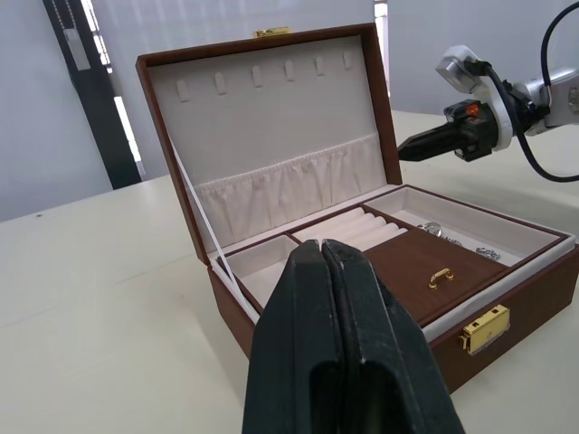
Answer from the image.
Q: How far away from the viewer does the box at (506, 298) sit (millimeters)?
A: About 216 mm.
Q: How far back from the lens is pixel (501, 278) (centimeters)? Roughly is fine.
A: It's 22 cm away.
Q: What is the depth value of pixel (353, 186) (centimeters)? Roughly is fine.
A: About 37 cm from the camera.
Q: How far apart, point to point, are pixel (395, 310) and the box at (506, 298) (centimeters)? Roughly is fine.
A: Around 19 cm, point to point.
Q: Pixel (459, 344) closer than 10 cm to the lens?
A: no
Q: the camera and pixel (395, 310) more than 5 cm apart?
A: yes
